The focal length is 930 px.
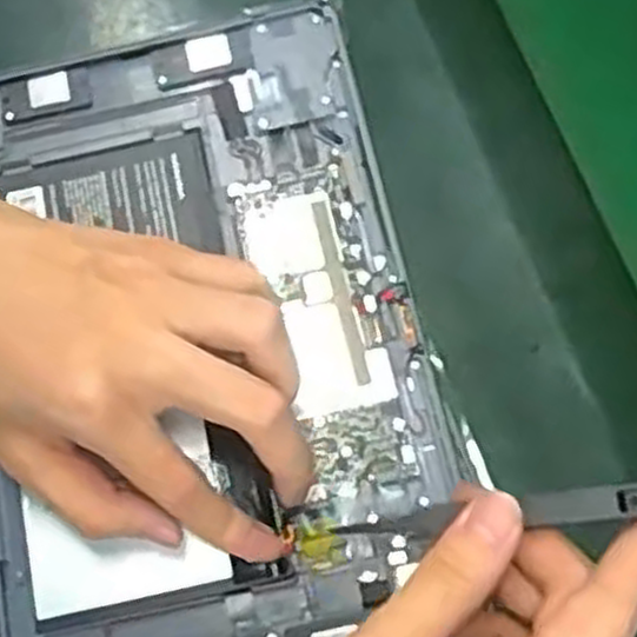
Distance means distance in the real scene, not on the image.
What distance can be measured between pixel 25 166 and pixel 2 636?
18.0cm

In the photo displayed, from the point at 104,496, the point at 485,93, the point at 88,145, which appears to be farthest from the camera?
the point at 485,93

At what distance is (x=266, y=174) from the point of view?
362mm

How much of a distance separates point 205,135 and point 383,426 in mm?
136

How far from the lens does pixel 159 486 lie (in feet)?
0.947

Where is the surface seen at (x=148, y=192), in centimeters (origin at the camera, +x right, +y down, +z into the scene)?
(-6.7, -5.0, 36.3)

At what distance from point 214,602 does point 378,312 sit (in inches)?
4.67

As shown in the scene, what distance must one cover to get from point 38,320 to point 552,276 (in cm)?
25.3

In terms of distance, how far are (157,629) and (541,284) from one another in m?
0.234

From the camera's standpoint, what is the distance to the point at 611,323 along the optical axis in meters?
0.431

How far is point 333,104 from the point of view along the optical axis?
36.8 centimetres

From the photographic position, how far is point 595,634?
245 mm

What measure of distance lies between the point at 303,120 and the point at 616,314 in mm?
174

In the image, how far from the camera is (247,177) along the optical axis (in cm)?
36.2

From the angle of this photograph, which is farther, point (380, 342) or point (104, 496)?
point (380, 342)

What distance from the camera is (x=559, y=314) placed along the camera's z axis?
431 mm

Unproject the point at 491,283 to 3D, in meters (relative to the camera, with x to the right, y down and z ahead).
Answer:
(0.081, -0.017, 0.440)

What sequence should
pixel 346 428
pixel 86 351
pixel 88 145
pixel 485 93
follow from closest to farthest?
1. pixel 86 351
2. pixel 346 428
3. pixel 88 145
4. pixel 485 93

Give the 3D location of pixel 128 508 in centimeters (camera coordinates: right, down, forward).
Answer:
(-6.2, 6.2, 30.1)

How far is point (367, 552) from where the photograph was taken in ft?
1.053

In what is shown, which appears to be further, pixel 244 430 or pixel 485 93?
pixel 485 93

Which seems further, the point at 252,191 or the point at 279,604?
the point at 252,191

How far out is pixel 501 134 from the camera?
46.2 centimetres
